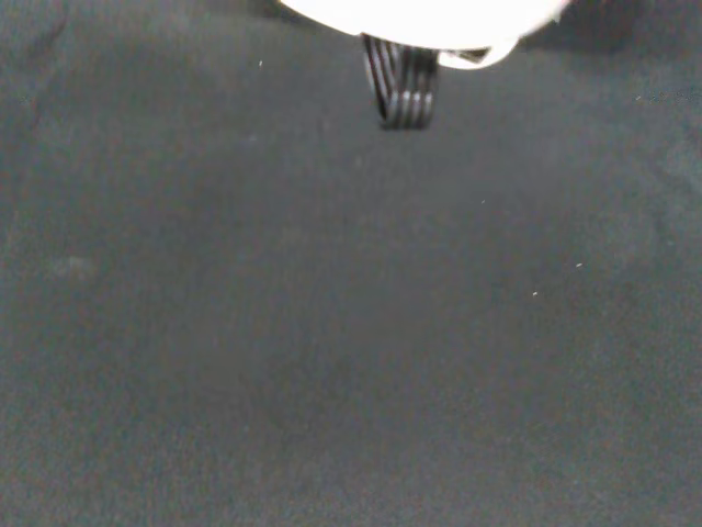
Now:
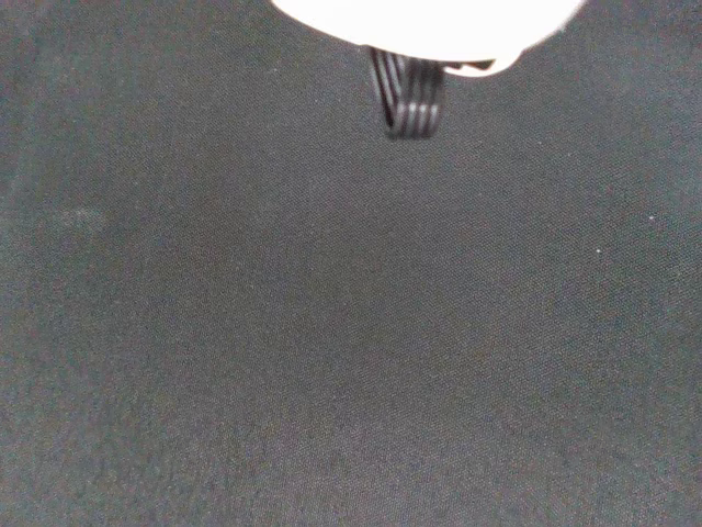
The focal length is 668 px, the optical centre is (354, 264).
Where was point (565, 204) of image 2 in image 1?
[506, 254]
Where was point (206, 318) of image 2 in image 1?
[188, 357]
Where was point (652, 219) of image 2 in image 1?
[579, 266]
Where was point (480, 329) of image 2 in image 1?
[436, 363]
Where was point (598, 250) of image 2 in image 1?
[535, 293]
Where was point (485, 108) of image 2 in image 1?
[436, 172]
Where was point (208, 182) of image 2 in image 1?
[192, 235]
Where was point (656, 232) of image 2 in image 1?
[583, 277]
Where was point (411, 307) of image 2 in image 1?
[375, 345]
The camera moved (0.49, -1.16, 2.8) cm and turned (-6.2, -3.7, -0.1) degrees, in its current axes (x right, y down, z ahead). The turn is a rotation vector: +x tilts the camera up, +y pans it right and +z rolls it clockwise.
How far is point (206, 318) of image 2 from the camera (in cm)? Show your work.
Same point in image 1: (188, 357)
Lens distortion: small
Without the rotation = (188, 357) rotated by (6.2, 3.7, 0.1) degrees = (234, 283)
Parallax in y = 283 − 318 = -35 px
Pixels from centre = 283 − 264 = 19 px
Depth = (focal length × move down − pixels from centre × move ahead) ÷ parallax = (668 × (-1.16) − 19 × 2.8) ÷ (-35) = (-774.88 − 53.2) ÷ (-35) = -828.08 ÷ (-35) = 23.7 cm
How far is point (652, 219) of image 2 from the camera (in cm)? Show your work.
Same point in image 1: (579, 266)
Lens distortion: small
Without the rotation = (579, 266) rotated by (6.2, 3.7, 0.1) degrees = (630, 193)
Parallax in y = 193 − 219 = -26 px
Pixels from centre = 193 − 264 = -71 px
Depth = (focal length × move down − pixels from centre × move ahead) ÷ parallax = (668 × (-1.16) − (-71) × 2.8) ÷ (-26) = (-774.88 − (-198.8)) ÷ (-26) = -576.08 ÷ (-26) = 22.2 cm
